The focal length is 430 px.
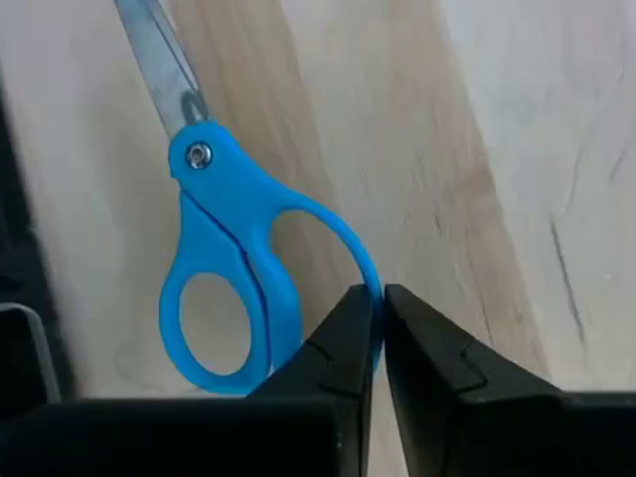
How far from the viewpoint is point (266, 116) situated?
0.126 m

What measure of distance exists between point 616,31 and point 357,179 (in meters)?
0.078

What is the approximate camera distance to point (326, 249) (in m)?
0.124

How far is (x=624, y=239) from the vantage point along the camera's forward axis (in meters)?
0.109

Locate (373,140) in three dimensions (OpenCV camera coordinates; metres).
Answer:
(0.016, -0.027, 0.120)

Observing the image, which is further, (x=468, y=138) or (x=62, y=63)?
(x=62, y=63)

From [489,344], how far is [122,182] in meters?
0.116

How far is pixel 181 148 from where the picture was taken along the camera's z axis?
0.108 meters

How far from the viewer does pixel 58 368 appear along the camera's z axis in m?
0.136

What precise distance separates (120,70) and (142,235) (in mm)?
50

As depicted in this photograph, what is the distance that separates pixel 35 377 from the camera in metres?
0.126

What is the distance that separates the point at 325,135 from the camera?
0.123m

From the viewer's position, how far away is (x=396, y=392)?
3.82 inches

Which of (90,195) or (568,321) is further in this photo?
(90,195)

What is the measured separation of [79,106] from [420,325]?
121 mm

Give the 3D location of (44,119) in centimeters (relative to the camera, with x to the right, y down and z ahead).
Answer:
(-8.4, -3.7, 13.8)

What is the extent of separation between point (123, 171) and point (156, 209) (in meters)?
0.016

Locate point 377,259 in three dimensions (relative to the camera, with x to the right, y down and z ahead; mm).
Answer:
(17, 6, 121)

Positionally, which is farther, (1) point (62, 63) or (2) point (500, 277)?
(1) point (62, 63)

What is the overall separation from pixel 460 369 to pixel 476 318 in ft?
0.179

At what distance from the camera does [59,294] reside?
0.138m
